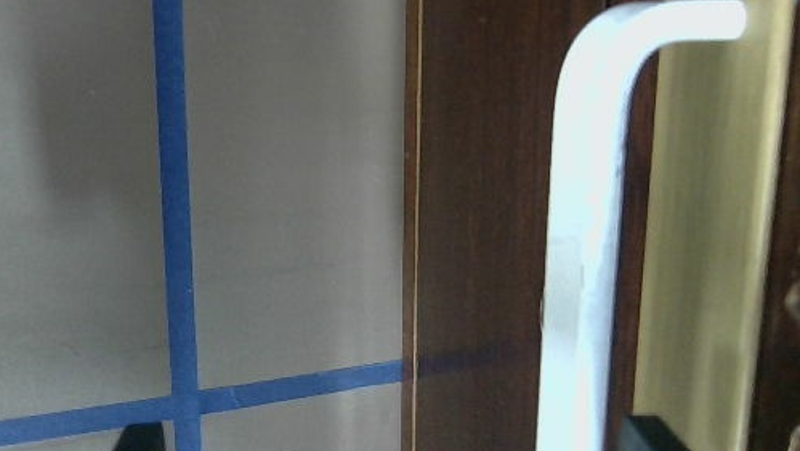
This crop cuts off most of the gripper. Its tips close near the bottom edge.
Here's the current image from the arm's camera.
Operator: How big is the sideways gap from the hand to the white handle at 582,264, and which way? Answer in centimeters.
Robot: 3 to the right
